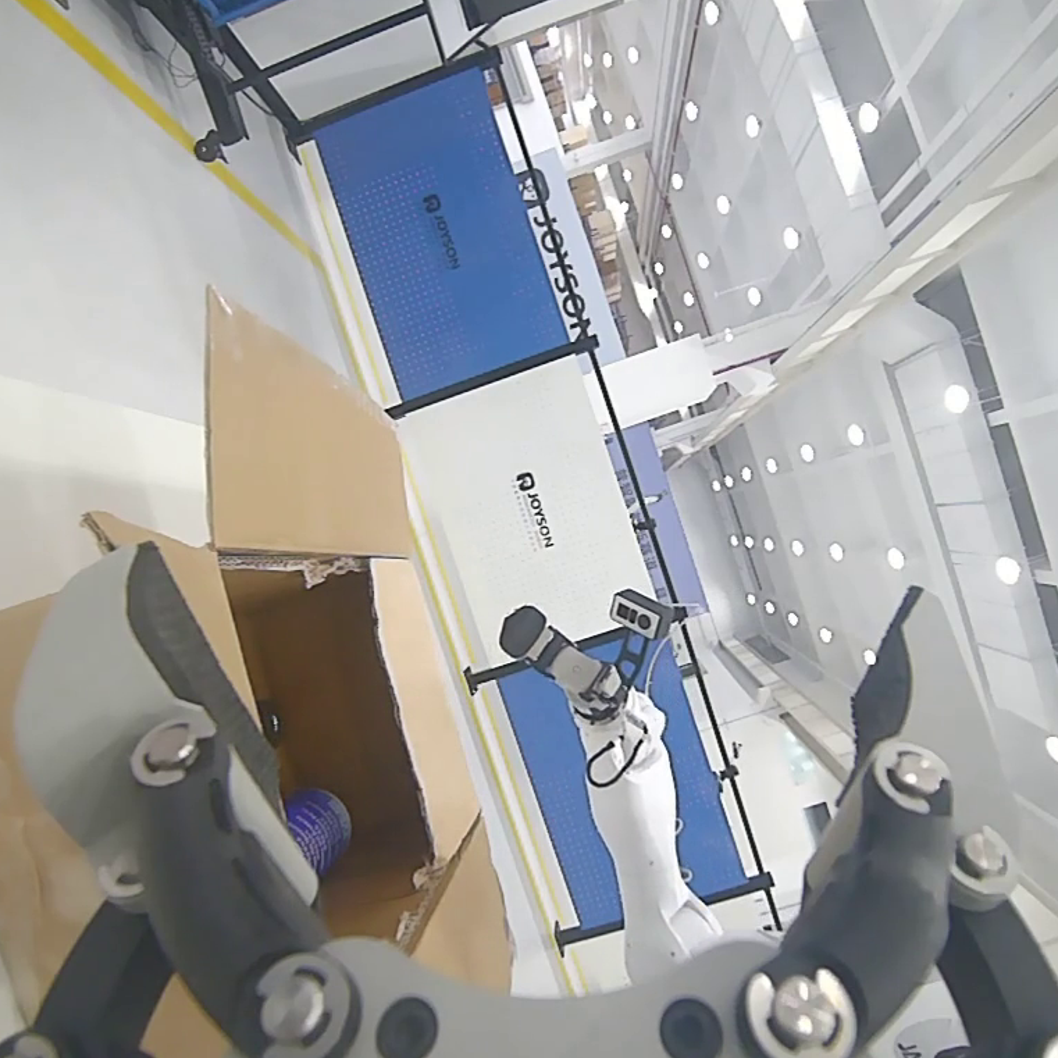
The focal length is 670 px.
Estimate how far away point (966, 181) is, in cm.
394.5
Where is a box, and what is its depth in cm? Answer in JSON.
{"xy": [320, 652], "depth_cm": 55.8}
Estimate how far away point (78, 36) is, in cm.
165.4
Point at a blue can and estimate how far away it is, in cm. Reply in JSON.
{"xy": [320, 826], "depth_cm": 47.4}
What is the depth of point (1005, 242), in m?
4.457
